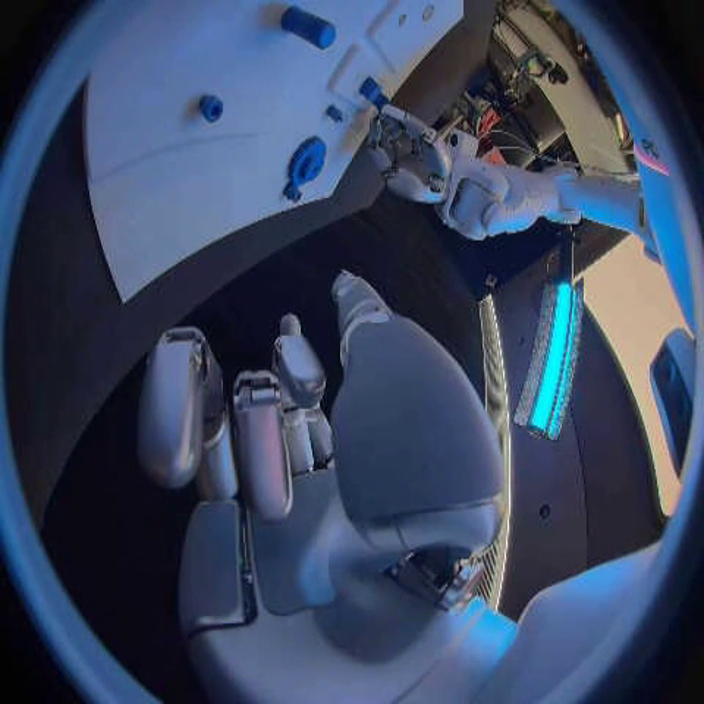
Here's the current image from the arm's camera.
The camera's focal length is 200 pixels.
Query: How long would a straight line from the surface at (264, 165) to the surface at (515, 297) be (millimeters)?
Result: 2769
Query: Report the depth value at the surface at (332, 175). [millimeters]
Result: 310
Query: Tell me how far into the scene the surface at (509, 313) sits, measured from the camera. [millimeters]
Result: 1824
Query: Estimate depth: the surface at (515, 297). [millimeters]
Result: 1864
Query: the camera and the surface at (264, 165) less than 300 millimetres apart?
Result: yes
Query: Let me know the depth of the surface at (506, 323). [millimeters]
Result: 1799
Query: Work out whether the surface at (301, 231) or the surface at (209, 270) is the more distant one.
Result: surface at (301, 231)
Query: Please compute the straight-line distance between the surface at (209, 270) and the surface at (506, 323). [millimeters]
Result: 2550
